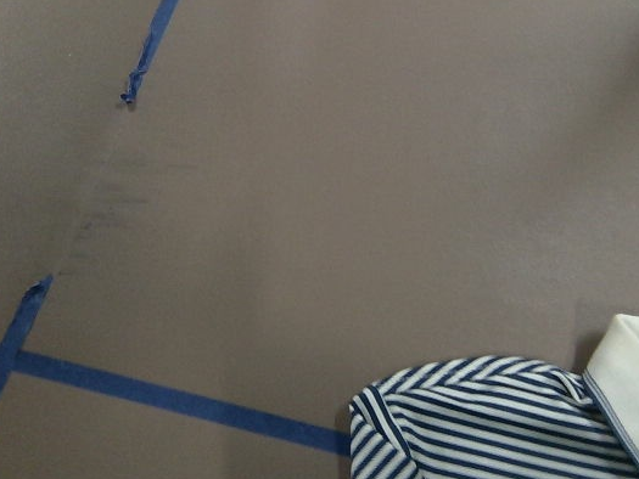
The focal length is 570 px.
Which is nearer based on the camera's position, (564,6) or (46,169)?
(46,169)

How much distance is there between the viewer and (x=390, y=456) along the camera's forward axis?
0.265 metres

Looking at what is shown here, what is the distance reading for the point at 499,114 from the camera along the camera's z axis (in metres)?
0.355

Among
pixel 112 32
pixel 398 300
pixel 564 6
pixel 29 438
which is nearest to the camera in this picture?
pixel 29 438

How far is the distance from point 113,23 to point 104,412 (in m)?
0.231

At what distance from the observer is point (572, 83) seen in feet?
1.220

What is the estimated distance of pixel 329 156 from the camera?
0.331 m

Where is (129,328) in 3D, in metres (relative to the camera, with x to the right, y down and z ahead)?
(-0.093, 0.044, 0.282)

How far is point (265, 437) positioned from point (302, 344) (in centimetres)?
4.7

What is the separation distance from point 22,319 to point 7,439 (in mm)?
55

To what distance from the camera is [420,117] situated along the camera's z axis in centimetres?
34.8

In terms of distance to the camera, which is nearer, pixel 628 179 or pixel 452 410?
pixel 452 410

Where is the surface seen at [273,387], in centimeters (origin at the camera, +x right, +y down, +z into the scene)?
(-2.3, 7.2, 27.8)

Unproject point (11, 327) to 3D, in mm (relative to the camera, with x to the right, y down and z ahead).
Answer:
(-148, 42, 276)

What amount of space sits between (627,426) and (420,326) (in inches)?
4.48

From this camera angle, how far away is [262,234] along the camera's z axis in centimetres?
30.8

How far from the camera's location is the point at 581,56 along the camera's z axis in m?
0.382

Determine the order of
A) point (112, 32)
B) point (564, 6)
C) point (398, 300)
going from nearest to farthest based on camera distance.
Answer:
1. point (398, 300)
2. point (112, 32)
3. point (564, 6)

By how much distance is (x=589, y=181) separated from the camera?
34.4 cm

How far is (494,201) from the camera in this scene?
33.1 centimetres

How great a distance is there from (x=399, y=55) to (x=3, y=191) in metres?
0.246

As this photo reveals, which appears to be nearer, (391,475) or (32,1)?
(391,475)

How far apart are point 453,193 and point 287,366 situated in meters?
0.139
